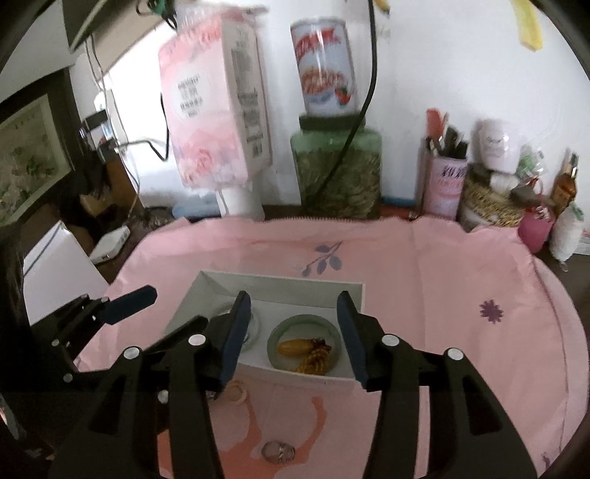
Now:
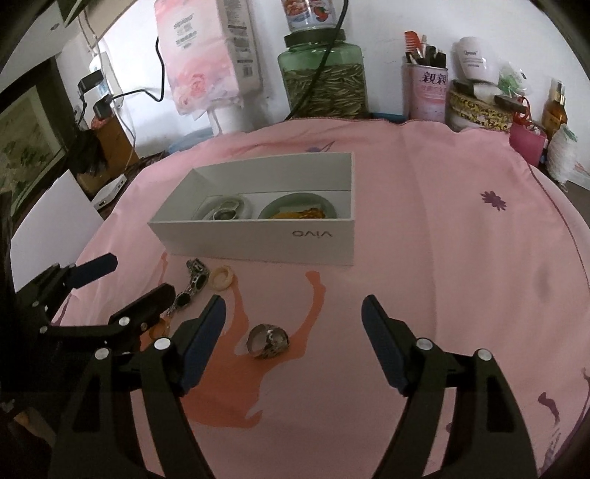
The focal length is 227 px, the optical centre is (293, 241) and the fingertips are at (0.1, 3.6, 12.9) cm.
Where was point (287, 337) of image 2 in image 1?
[294, 450]
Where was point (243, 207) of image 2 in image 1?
[253, 322]
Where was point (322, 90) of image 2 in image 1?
[337, 186]
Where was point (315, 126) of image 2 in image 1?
[326, 228]
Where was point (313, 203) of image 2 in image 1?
[321, 328]
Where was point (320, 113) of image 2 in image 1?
[333, 209]
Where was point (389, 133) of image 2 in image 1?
[400, 231]
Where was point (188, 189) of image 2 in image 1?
[199, 292]
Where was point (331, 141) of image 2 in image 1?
[341, 241]
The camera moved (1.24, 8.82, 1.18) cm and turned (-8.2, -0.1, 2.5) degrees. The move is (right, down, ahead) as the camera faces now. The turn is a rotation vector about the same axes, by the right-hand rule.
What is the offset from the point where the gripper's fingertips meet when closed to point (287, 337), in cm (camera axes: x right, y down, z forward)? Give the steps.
In image 1: (294, 450)
Lens distortion: too large to triangulate
Depth by eye ≈ 13.6 cm
Right of the camera ≈ -0.4 cm
Down from the camera ≈ 6.2 cm
Offset = (right, down, depth) - fingertips = (-0.4, 6.2, 13.6) - (0.1, 3.6, 12.9) = (-0.5, 2.6, 0.7) cm
Would the fingertips close on that exact spot? no
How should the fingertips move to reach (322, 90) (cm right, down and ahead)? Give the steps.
In image 1: (337, 186)
Lens distortion: too large to triangulate
Depth by eye ≈ 24.5 cm
Right of the camera ≈ 3.8 cm
Down from the camera ≈ -19.5 cm
Offset = (right, down, depth) - fingertips = (3.8, -19.5, 24.5) - (0.1, 3.6, 12.9) = (3.7, -23.1, 11.6) cm
Would the fingertips close on that exact spot? no
